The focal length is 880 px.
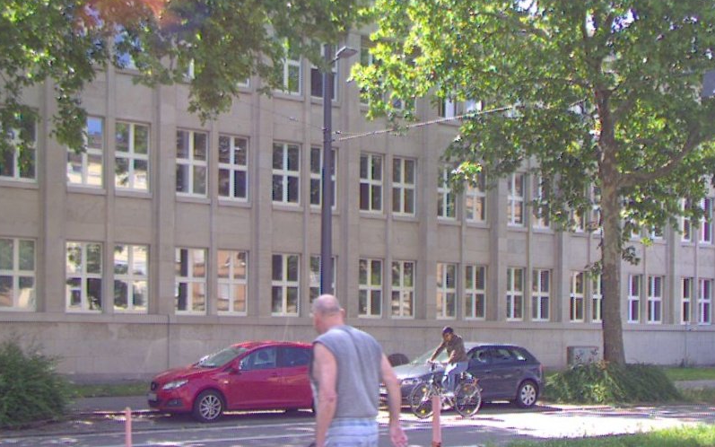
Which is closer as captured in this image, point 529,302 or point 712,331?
point 529,302

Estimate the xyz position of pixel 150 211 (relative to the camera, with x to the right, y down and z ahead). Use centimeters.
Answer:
(-624, -34, 2643)

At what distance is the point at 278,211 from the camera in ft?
94.8

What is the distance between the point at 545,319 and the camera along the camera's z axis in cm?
3450

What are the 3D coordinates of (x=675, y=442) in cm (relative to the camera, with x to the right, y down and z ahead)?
(397, 263, 1100)

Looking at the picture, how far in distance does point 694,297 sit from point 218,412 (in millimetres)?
29981

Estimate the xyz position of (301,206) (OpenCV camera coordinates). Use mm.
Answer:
(-1870, -489, 29351)

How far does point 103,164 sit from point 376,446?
2245 centimetres

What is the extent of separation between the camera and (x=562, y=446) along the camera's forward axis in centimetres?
1068

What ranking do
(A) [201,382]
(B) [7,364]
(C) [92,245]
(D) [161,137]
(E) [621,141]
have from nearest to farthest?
1. (B) [7,364]
2. (A) [201,382]
3. (D) [161,137]
4. (E) [621,141]
5. (C) [92,245]

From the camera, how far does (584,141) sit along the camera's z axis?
87.5 feet

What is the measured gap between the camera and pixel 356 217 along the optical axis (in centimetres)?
3052

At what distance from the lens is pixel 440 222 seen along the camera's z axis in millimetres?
32485

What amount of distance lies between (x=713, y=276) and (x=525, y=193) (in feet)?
48.0

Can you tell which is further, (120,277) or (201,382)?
(120,277)

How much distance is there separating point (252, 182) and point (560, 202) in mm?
10346

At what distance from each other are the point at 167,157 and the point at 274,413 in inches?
498

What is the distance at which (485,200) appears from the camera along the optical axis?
3375 centimetres

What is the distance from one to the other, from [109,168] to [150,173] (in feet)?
3.99

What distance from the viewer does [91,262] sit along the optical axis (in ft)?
102

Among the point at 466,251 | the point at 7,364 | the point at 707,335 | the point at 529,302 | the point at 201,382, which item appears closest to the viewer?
the point at 7,364

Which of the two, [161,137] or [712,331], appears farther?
[712,331]

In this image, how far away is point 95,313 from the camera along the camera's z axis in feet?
81.6
